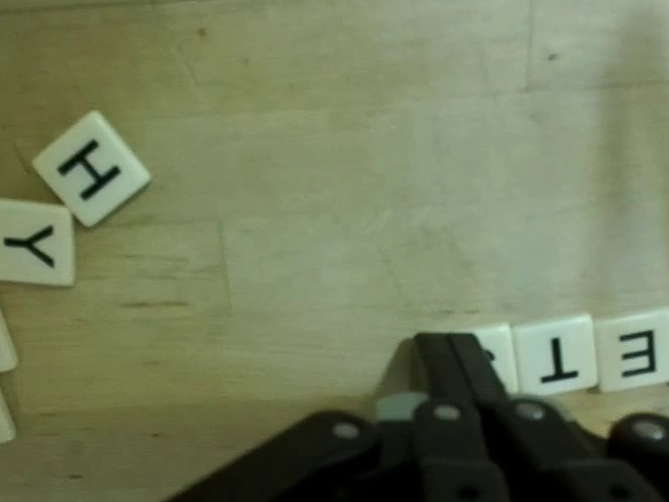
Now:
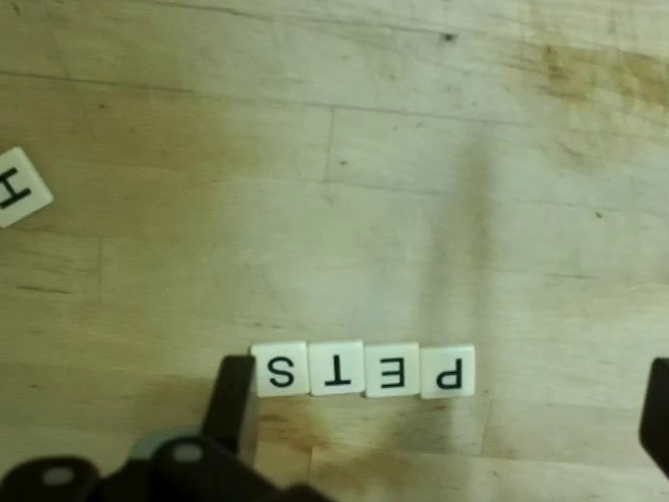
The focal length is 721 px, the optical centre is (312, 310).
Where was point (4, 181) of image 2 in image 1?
[82, 161]
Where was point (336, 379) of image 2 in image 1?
[557, 372]
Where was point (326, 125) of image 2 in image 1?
[523, 4]
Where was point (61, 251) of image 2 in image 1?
[169, 248]
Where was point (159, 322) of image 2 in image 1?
[311, 327]
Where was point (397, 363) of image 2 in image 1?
[644, 340]
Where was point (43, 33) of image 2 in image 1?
out of view
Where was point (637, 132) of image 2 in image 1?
out of view
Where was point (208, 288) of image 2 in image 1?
[374, 270]
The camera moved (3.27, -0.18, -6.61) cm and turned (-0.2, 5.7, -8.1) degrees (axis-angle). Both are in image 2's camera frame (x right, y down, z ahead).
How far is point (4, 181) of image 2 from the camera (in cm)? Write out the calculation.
Same point in image 1: (82, 161)
Lens distortion: small
Corrected for the turn = (82, 161) rotated by (0.2, -5.7, 8.1) degrees = (25, 116)
Parallax in y = 116 - 181 = -65 px
Pixels from centre = 116 - 310 = -194 px
Depth = (focal length · move down - pixels from centre · move ahead) / parallax = (721 · (-0.18) - (-194) · (-6.61)) / (-65) = (-129.78 - 1282.34) / (-65) = -1412.12 / (-65) = 21.7 cm
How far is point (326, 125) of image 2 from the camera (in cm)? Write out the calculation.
Same point in image 1: (523, 4)
Lens distortion: small
Corrected for the turn = (523, 4) rotated by (0.2, -5.7, 8.1) degrees = (487, 36)
Parallax in x = 487 - 326 = 161 px
Pixels from centre = 487 - 312 = 175 px
Depth = (focal length · move right - pixels from centre · move ahead) / parallax = (721 · 3.27 - 175 · (-6.61)) / 161 = (2357.67 - (-1156.75)) / 161 = 3514.42 / 161 = 21.8 cm
